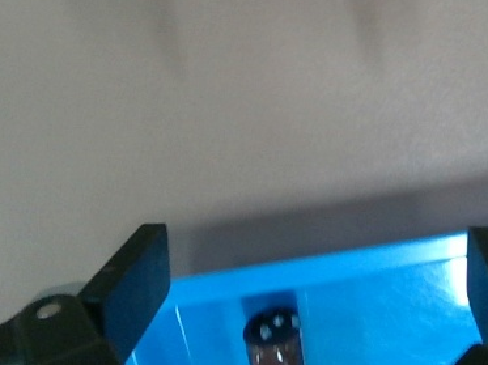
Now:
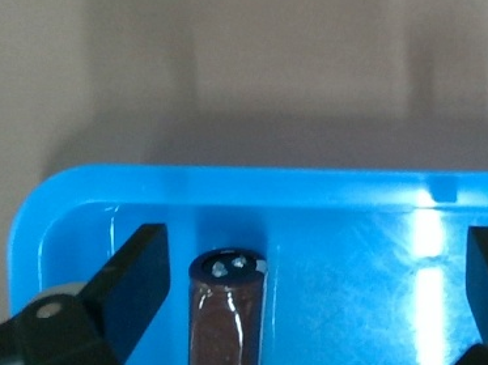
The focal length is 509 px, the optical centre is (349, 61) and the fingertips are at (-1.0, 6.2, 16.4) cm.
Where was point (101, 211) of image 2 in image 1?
[167, 314]
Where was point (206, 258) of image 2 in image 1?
[253, 323]
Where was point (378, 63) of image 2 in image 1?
[360, 153]
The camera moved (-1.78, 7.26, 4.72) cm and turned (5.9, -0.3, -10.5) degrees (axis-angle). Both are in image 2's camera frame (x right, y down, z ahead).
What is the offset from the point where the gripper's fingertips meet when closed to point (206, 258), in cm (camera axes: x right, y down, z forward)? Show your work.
In image 1: (253, 323)
Lens distortion: small
With the camera's turn undone = (253, 323) rotated by (-5.9, 0.3, 10.5) degrees = (196, 369)
Shift in y = 369 - 258 = 111 px
Pixels from centre = 369 - 61 = 308 px
Depth = (focal length * move down - pixels from centre * move ahead) / shift = (509 * 7.26 - 308 * 4.72) / 111 = (3695.34 - 1453.76) / 111 = 2241.58 / 111 = 20.2 cm
Right of the camera = (x - centre x) * depth / focal length = (206 - 349) * 20.2 / 509 = -5.7 cm
Down from the camera = (y - centre y) * depth / focal length = (258 - 61) * 20.2 / 509 = 7.8 cm
From the fingertips = (right, down, depth) - fingertips = (-5.7, 7.8, 20.2) - (-1.0, 6.2, 16.4) = (-4.7, 1.6, 3.8) cm
Between the fingers? no
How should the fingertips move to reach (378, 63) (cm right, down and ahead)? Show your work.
In image 1: (360, 153)
Lens distortion: small
With the camera's turn undone = (360, 153) rotated by (-5.9, 0.3, 10.5) degrees = (341, 209)
Shift in y = 209 - 63 = 146 px
Pixels from centre = 209 - 61 = 148 px
Depth = (focal length * move down - pixels from centre * move ahead) / shift = (509 * 7.26 - 148 * 4.72) / 146 = (3695.34 - 698.56) / 146 = 2996.78 / 146 = 20.5 cm
Right of the camera = (x - centre x) * depth / focal length = (378 - 349) * 20.5 / 509 = 1.2 cm
Down from the camera = (y - centre y) * depth / focal length = (63 - 61) * 20.5 / 509 = 0.1 cm
From the fingertips = (right, down, depth) - fingertips = (1.2, 0.1, 20.5) - (-1.0, 6.2, 16.4) = (2.2, -6.1, 4.1) cm
Between the fingers? no
